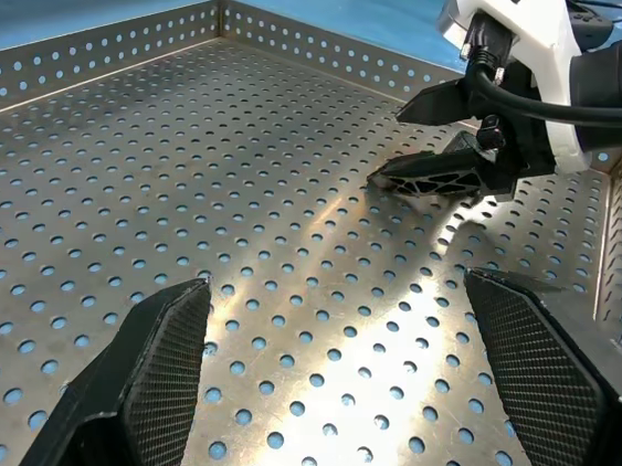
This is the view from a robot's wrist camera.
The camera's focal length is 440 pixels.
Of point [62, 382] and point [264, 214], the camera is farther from point [264, 214].
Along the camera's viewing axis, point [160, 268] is 21.5 centimetres out.
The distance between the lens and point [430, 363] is 19.6 centimetres.
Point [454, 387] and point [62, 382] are 16.2 centimetres apart.
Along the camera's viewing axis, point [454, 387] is 19.0 centimetres out.
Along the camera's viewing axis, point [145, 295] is 20.2 centimetres out.
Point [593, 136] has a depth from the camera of 21.4 centimetres.
